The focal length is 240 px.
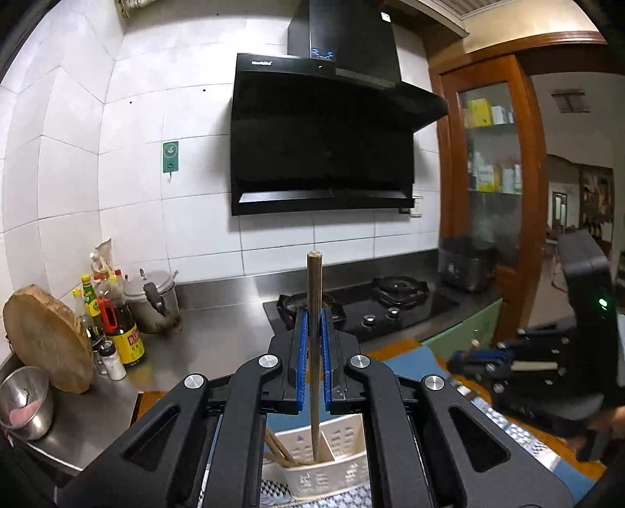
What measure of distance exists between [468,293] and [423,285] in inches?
10.52

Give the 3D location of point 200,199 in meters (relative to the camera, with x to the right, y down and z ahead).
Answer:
(-0.468, -0.220, 0.890)

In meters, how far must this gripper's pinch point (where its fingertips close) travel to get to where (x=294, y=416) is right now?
0.40

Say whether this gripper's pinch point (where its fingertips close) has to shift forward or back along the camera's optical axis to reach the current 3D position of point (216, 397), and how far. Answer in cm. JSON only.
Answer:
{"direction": "back", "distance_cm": 6.5}

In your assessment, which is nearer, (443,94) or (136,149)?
(136,149)

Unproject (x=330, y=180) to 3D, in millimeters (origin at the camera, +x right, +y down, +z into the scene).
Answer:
(65, -311, 1000)

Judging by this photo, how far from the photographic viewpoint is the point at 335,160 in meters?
0.97

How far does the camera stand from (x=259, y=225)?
1.00 m

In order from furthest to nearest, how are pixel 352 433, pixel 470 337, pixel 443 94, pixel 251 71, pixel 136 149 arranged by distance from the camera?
pixel 443 94 → pixel 470 337 → pixel 136 149 → pixel 251 71 → pixel 352 433

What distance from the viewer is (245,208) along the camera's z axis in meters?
0.91

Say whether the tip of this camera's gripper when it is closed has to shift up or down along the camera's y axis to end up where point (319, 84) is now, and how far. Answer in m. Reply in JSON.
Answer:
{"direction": "up", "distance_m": 0.603}

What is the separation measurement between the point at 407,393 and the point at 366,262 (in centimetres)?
115.5

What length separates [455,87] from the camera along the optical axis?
1035 millimetres

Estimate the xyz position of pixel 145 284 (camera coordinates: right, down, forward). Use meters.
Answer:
(-0.586, 0.109, 0.676)

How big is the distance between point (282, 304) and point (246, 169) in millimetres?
537

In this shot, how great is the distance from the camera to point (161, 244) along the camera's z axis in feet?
2.83

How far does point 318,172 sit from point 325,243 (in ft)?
1.10

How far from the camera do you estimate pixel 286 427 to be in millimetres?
375

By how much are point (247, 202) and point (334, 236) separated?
443 mm

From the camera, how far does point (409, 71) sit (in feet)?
3.61

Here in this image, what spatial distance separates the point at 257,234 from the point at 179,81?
0.80 m

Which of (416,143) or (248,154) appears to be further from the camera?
(416,143)

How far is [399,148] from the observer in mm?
1069

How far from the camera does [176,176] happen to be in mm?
832

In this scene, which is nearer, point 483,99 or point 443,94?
point 483,99

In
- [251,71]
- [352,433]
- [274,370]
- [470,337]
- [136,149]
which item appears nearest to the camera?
[274,370]

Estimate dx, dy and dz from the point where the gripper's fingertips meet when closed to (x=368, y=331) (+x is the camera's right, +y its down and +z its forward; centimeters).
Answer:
(18.2, 23.1, 64.6)
